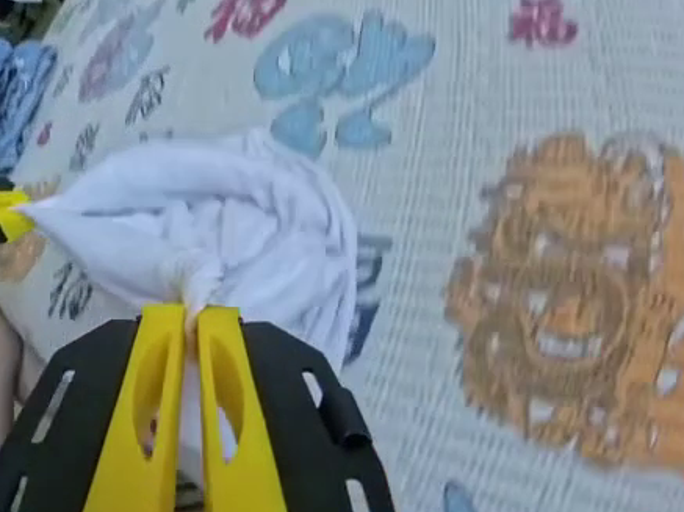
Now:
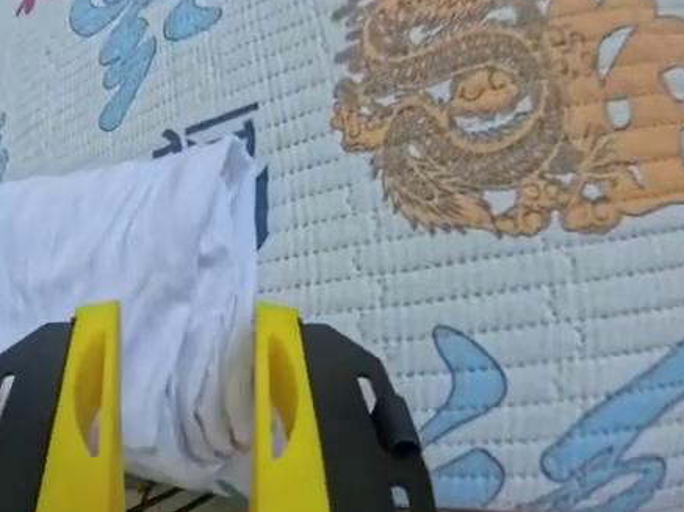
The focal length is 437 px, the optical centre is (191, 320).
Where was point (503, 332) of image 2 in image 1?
[494, 506]
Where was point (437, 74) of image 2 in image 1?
[541, 286]
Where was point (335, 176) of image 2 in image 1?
[429, 334]
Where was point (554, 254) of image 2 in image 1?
[558, 468]
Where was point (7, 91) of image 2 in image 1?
[179, 111]
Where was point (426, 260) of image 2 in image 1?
[465, 432]
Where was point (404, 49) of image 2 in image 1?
[525, 252]
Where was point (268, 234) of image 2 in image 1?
[359, 355]
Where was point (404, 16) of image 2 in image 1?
[538, 220]
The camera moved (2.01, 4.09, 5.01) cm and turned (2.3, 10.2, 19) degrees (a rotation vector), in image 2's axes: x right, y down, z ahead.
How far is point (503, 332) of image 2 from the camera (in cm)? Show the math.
Same point in image 1: (494, 506)
Lens distortion: too large to triangulate
Depth by eye ≈ 12.5 cm
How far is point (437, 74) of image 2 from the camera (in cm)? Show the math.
Same point in image 1: (541, 286)
Lens distortion: too large to triangulate
Depth by eye ≈ 13.9 cm
